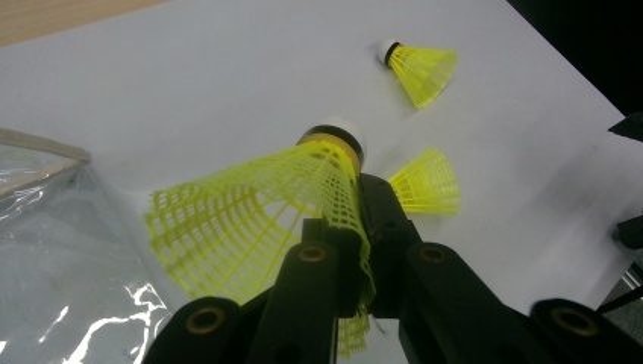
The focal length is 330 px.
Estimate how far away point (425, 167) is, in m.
0.277
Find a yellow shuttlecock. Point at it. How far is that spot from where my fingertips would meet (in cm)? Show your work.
Where the fingertips would meet: at (349, 204), depth: about 11.4 cm
Yellow shuttlecock: at (422, 65), depth: about 32.2 cm
Forward = object depth - fingertip depth = 32.2 - 11.4 = 20.8 cm
Right of the fingertips: about 8.9 cm
Down from the fingertips: about -12.2 cm
Total distance = sqrt(forward^2 + right^2 + down^2) = sqrt(20.8^2 + 8.9^2 + (-12.2)^2) = 25.7 cm
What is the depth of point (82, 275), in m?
0.237
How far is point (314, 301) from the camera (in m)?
0.058
